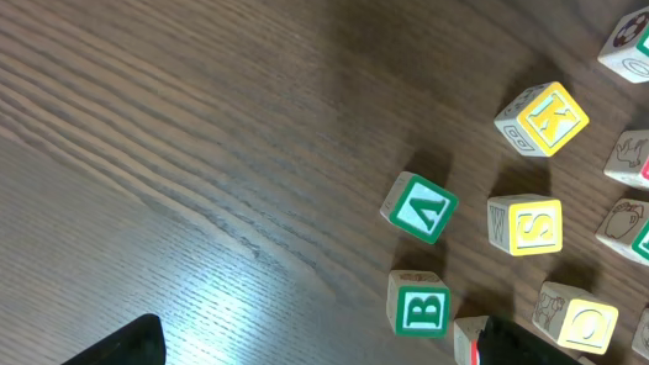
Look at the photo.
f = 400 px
For this image, determine the depth of point x=454, y=286. [mm]
259
How far is point x=483, y=237 from where the picture was taken (mm)?
256
From where this photo was taken, how far away is point x=68, y=6 (mm)?
240
Compute the depth of point x=479, y=243 in camera coordinates. [mm]
257
What's the distance from my viewpoint to point x=70, y=194 (mm)?
249
